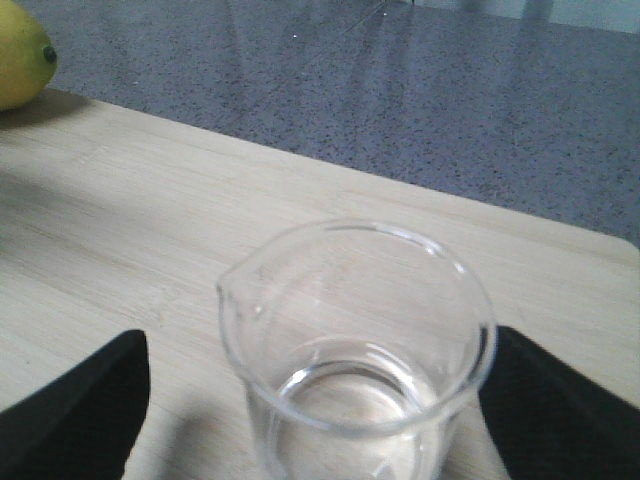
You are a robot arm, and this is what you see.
(1) Quick one: depth of point <287, 177> (centimetres)? Leave out the unit.
Solution: 22.8
(2) Estimate how far from the lens point <602, 226> is. Measure in centimetres. Leave out the unit.
Solution: 22.9
(3) Checking: how far is point <369, 344> from my camera right now (centimetres)? Leave out the unit.
Solution: 15.2
(4) What's the spatial distance between point <287, 177> and point <369, 344> (centimetres)? Leave out the unit.
Solution: 10.1
(5) How far from the camera would you say point <238, 67> is (centimetres)? Leave out the unit.
Solution: 37.3
(6) What's the z-distance of point <445, 243> from the camera (centimetres)? Leave out the unit.
Solution: 19.2
